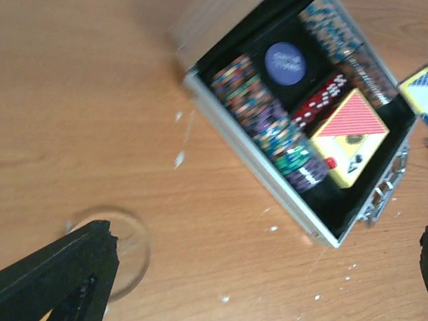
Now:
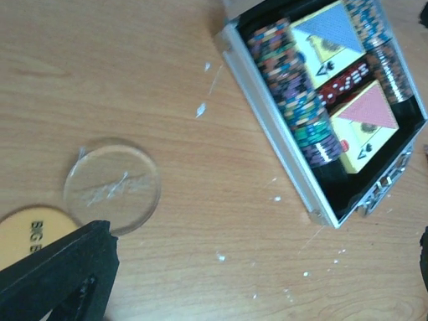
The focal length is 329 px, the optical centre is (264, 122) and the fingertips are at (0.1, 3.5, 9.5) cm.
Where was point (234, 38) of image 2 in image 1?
[198, 85]
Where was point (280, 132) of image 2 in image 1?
[261, 163]
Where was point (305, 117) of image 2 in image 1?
[281, 146]
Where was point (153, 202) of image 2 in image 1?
[146, 259]
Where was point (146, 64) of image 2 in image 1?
[117, 128]
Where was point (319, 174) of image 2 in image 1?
[311, 196]
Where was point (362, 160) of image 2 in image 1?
[353, 172]
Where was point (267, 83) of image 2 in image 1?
[238, 120]
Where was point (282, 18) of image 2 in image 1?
[239, 56]
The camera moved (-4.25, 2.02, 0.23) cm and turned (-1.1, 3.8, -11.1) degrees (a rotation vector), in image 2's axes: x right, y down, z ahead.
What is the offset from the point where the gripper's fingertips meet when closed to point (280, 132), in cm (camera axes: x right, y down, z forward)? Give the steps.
Same point in image 1: (261, 163)
Lens distortion: small
Without the rotation = (261, 163) rotated by (1.1, -3.8, 11.1) degrees = (232, 153)
Parallax in x = 232 − 280 = -48 px
Pixels from centre = 232 − 264 = -32 px
Depth = (focal length × move right − pixels from centre × move ahead) / parallax = (329 × (-4.25) − (-32) × 0.23) / (-48) = (-1398.25 − (-7.36)) / (-48) = -1390.89 / (-48) = 29.0 cm
Right of the camera = (x − centre x) × depth / focal length = (280 − 264) × 29.0 / 329 = 1.4 cm
Down from the camera = (y − centre y) × depth / focal length = (132 − 122) × 29.0 / 329 = 0.9 cm
From the fingertips = (right, down, depth) − fingertips = (1.4, 0.9, 29.0) − (0.1, 3.5, 9.5) = (1.3, -2.6, 19.5) cm
Would the fingertips close on that exact spot? no
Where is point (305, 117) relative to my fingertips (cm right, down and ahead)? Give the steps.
Same point in image 1: (281, 146)
Lens distortion: small
Without the rotation = (281, 146) rotated by (1.1, -3.8, 11.1) degrees = (255, 140)
Parallax in x = 255 − 305 = -50 px
Pixels from centre = 255 − 264 = -9 px
Depth = (focal length × move right − pixels from centre × move ahead) / parallax = (329 × (-4.25) − (-9) × 0.23) / (-50) = (-1398.25 − (-2.07)) / (-50) = -1396.18 / (-50) = 27.9 cm
Right of the camera = (x − centre x) × depth / focal length = (305 − 264) × 27.9 / 329 = 3.5 cm
Down from the camera = (y − centre y) × depth / focal length = (117 − 122) × 27.9 / 329 = -0.4 cm
From the fingertips = (right, down, depth) − fingertips = (3.5, -0.4, 27.9) − (0.1, 3.5, 9.5) = (3.4, -3.9, 18.4) cm
Would the fingertips close on that exact spot? no
